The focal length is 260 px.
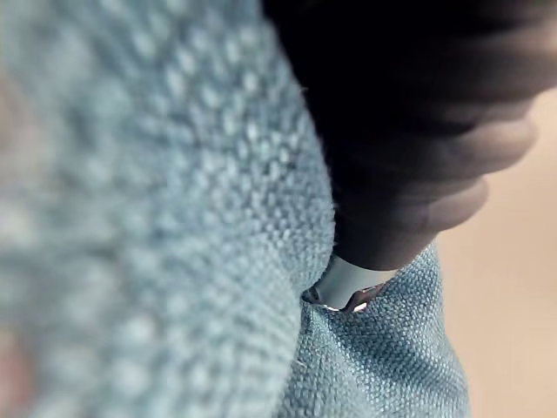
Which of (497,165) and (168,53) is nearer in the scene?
(168,53)

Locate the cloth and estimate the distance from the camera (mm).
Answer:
(175,218), 54 mm

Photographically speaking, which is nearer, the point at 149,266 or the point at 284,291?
the point at 149,266

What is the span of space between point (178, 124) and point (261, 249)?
0.04 m

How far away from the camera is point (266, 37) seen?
57 millimetres

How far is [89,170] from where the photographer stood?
0.04 metres

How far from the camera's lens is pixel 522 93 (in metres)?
0.06

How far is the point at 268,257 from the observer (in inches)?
2.78

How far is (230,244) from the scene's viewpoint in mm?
62

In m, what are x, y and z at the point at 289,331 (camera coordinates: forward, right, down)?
(0.074, 0.001, 0.032)

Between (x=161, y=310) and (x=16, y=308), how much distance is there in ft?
0.07

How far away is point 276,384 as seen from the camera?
0.07 m

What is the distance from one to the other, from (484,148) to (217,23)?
68 mm

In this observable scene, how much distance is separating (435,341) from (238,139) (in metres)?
0.10

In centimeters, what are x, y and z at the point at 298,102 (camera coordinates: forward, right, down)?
(6.8, 0.3, -3.0)

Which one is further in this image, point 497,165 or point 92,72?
point 497,165

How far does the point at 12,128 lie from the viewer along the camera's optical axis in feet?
0.12

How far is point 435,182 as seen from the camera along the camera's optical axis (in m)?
0.07
